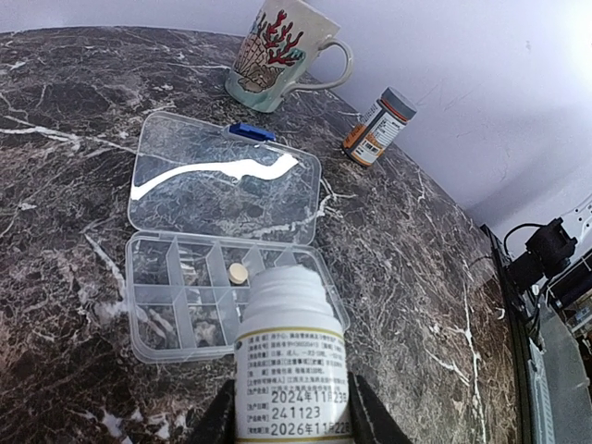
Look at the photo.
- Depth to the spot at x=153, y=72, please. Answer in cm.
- Around 29.7 centimeters.
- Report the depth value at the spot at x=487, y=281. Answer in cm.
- Around 44.2 centimeters.
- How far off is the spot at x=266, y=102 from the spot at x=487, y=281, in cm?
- Around 43.1 centimeters.
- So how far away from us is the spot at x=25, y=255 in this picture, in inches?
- Around 4.7 inches.
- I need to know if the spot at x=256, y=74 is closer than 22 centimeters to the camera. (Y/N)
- N.
